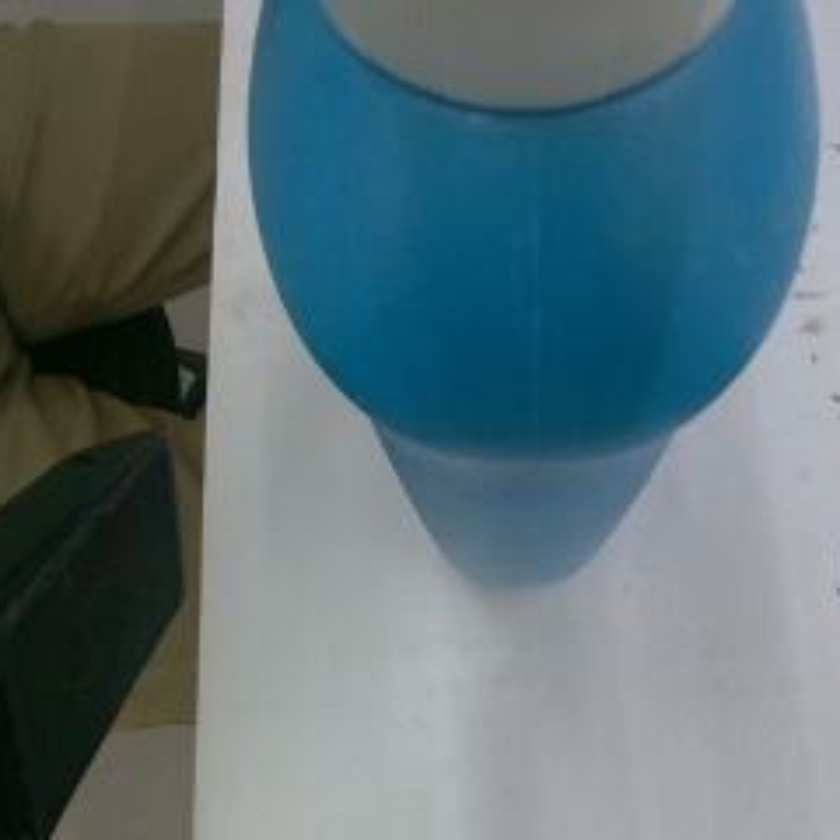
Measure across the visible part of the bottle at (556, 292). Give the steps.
Physical size ≈ 4.3 cm
Opposite edges: (281, 292), (785, 292)
Size in the image = 785 - 281 = 504 px
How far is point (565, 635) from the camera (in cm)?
20.9
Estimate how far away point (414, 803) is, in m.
0.20
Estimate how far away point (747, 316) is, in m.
0.06
